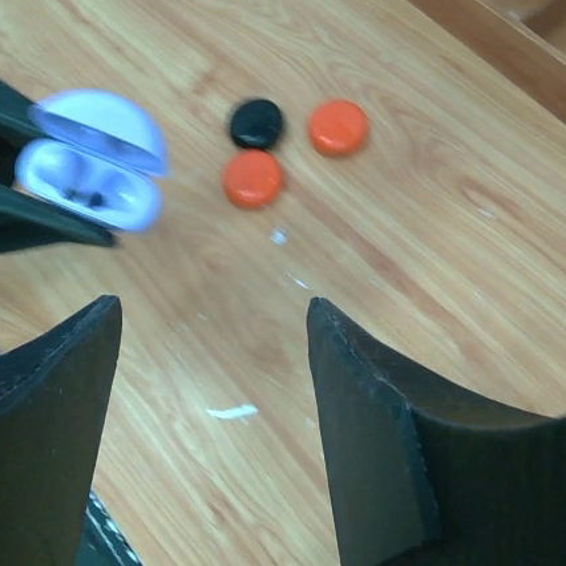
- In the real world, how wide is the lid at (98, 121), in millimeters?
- About 21mm.
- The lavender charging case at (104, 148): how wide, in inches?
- About 1.8in.
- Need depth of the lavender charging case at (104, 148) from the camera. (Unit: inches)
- About 6.8in.
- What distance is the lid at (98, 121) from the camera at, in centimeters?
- About 16.5cm.
